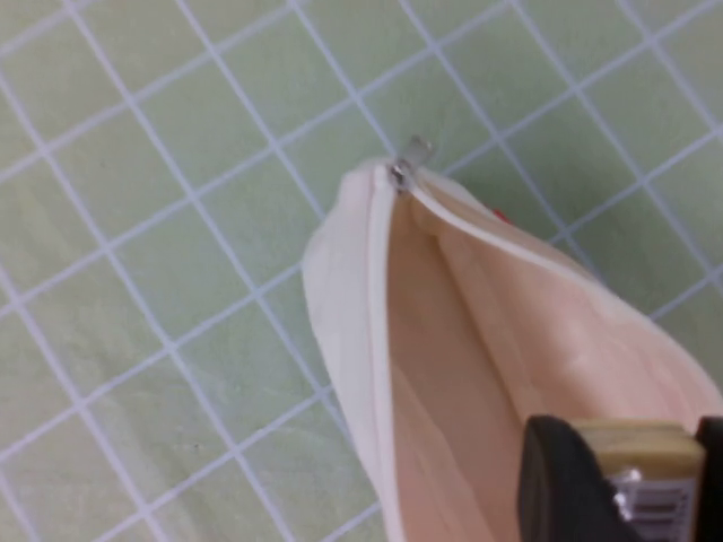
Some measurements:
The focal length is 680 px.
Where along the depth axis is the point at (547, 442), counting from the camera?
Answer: 0.104 metres.
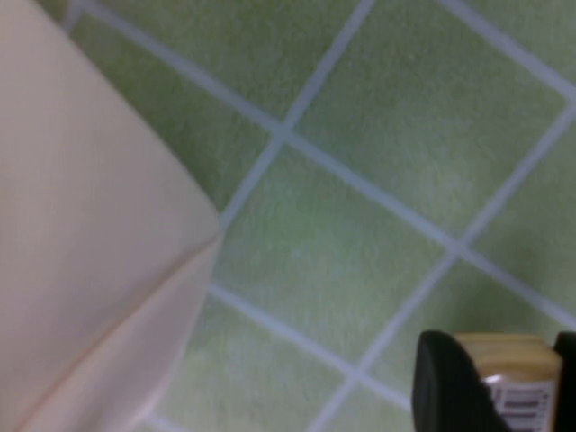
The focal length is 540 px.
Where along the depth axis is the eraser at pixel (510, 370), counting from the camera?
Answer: 0.114 metres.
